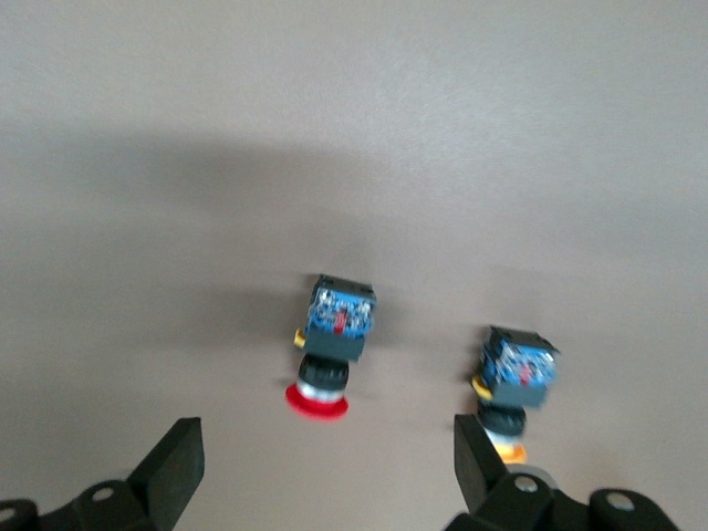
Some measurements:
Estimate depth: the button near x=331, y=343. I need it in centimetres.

22.6 cm.

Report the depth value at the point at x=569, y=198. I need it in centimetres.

23.8 cm.

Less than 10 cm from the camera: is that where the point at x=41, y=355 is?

No.

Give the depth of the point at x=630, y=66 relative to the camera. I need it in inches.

8.6 in.

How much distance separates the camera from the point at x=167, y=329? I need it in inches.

9.9 in.

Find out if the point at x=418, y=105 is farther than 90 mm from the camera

Yes.

